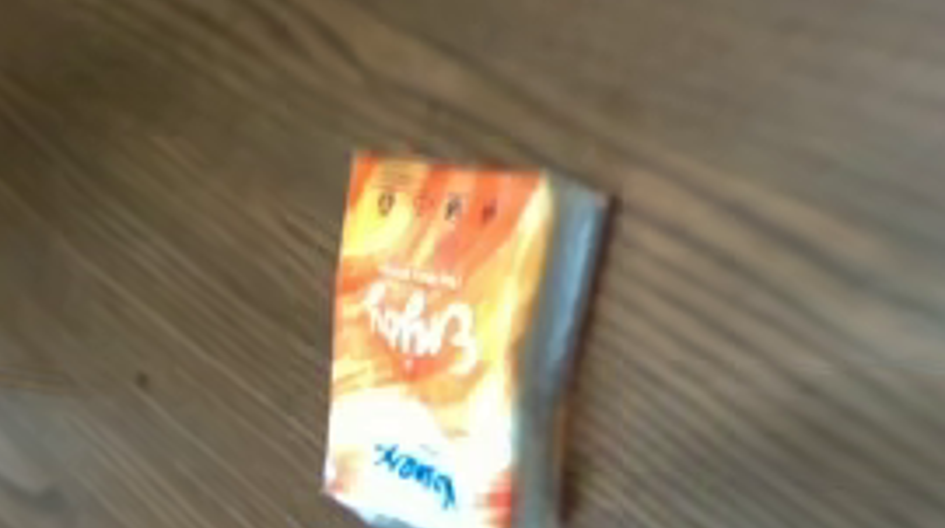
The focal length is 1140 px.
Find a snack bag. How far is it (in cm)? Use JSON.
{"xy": [467, 243], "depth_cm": 21.7}
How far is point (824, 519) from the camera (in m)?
0.213
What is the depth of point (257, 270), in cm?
28.6
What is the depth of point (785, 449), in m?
0.216
